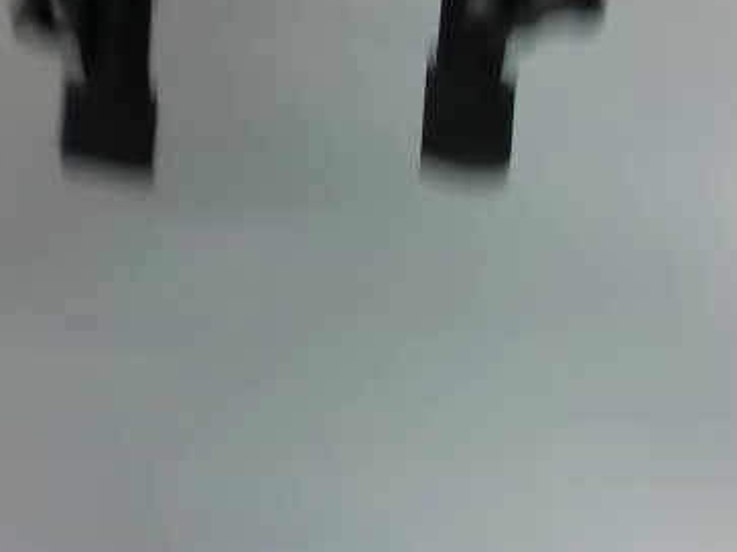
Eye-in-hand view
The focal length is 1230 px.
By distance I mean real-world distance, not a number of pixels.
Length of the straight line joining the spot at column 1, row 181 and the spot at column 313, row 421?
~117 mm
Judging by depth only, is the spot at column 1, row 181 nearer to the viewer than the spot at column 98, row 526? True or false?
false
Find the distance between the spot at column 313, row 421 and the camera.
~319 mm
depth from camera for the spot at column 378, row 86
~372 mm
Measure the straight-line distance from the spot at column 88, row 260 to the spot at column 664, row 23.
~186 mm
Does the spot at column 88, row 260 lie beyond 200 mm of the camera? True or false?
true
